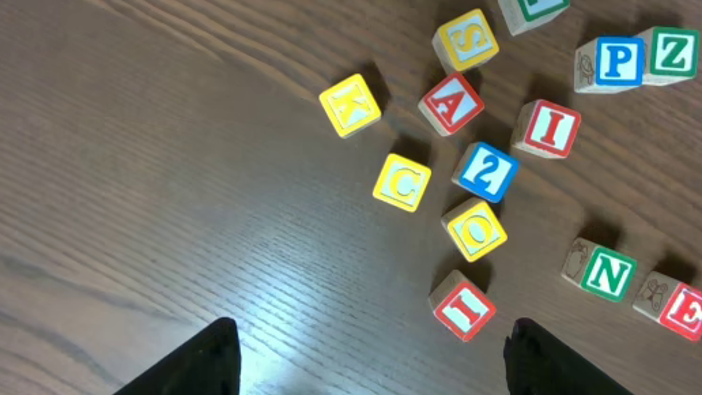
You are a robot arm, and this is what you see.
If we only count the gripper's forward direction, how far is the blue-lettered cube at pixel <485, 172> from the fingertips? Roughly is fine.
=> 18 cm
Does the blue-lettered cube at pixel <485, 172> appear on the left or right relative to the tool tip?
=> right
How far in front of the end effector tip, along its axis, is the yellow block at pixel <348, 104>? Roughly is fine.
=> 20 cm
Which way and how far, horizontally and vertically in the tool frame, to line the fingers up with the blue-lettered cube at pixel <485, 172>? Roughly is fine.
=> 7 cm right; 4 cm down
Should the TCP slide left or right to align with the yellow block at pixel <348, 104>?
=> left
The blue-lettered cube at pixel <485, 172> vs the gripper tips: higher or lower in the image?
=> higher
